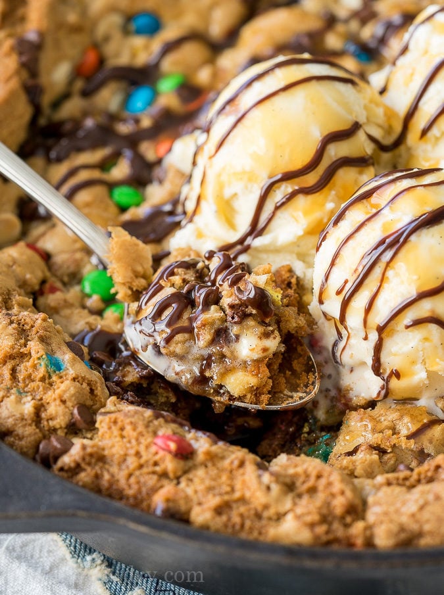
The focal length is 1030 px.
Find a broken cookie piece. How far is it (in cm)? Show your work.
Pixel: (217, 329)
Edge pixels: (141, 298), (302, 365)
Size in the image = √((302 − 141)² + (365 − 298)²) = 174 px
Actual size ≈ 4.6 cm
Distance from the camera = focal length × actual size / size in the image = 1030 × 4.6 / 174 = 27.2 cm
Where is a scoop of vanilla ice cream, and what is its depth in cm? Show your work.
Pixel: (281, 159)
Edge pixels: (202, 252), (348, 72)
Size in the image = √((348 − 202)² + (252 − 72)²) = 232 px
Actual size ≈ 6.5 cm
Distance from the camera = focal length × actual size / size in the image = 1030 × 6.5 / 232 = 28.9 cm
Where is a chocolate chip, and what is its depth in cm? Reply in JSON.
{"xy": [52, 450], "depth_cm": 24.4}
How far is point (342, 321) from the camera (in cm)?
27.1
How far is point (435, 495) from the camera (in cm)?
23.3
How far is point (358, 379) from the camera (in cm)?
27.7
